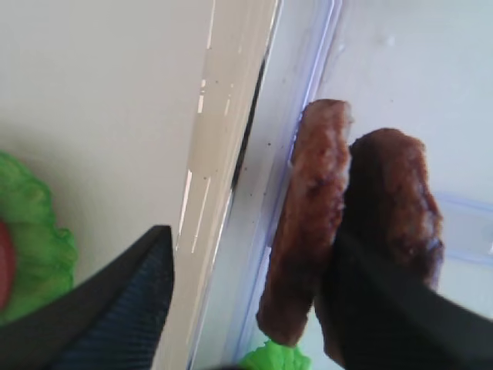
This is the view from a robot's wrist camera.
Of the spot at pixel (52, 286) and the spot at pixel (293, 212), the spot at pixel (52, 286) is lower.
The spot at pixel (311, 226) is 0.091 m above the table.
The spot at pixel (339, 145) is 0.078 m above the table.
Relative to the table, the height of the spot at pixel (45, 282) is 0.020 m.
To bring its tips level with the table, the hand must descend 0.075 m.
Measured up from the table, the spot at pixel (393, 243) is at 0.090 m.
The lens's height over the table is 0.186 m.
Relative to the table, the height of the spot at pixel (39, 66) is 0.000 m.
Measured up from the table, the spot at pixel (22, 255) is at 0.021 m.
